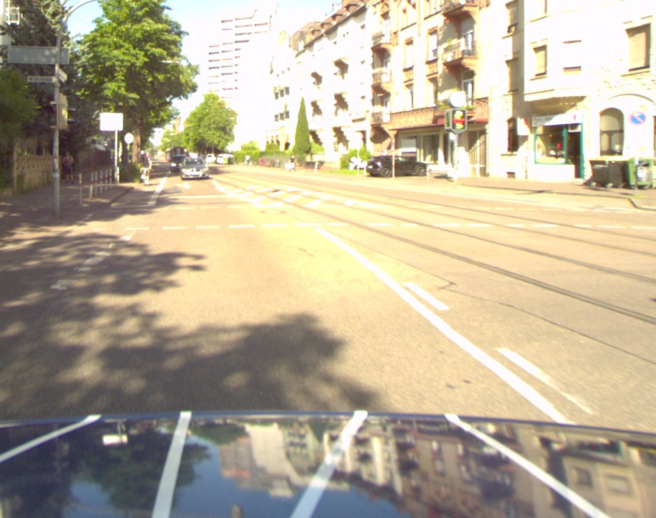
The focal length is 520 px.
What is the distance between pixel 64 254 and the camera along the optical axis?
811 cm

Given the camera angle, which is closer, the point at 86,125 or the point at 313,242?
the point at 313,242

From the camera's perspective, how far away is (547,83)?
29056 millimetres

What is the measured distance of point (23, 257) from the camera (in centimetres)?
779

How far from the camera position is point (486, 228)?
500 inches

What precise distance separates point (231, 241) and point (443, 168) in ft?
108

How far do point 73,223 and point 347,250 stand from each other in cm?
679

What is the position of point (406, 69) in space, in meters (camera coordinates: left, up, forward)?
(-6.19, 15.53, 43.56)

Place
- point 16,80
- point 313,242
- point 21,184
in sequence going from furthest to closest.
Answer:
point 16,80 > point 21,184 > point 313,242

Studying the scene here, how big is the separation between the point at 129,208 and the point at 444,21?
31.3m

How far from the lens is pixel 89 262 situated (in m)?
7.48

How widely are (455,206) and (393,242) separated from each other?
8.68 meters

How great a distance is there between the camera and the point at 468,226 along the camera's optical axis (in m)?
13.0

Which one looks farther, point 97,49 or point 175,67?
point 175,67

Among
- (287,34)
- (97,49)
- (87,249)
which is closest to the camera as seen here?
(87,249)

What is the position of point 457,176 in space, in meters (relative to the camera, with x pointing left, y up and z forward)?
(-6.75, 4.70, 31.37)

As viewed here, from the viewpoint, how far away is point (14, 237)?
364 inches

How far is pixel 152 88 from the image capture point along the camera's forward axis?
36.8 meters

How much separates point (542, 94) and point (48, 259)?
27.9m

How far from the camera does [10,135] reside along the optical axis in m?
14.1

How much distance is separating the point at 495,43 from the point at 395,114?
13.0 m

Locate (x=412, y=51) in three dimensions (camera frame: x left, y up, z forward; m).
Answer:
(-6.67, 16.75, 42.85)

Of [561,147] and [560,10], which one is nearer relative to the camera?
[560,10]
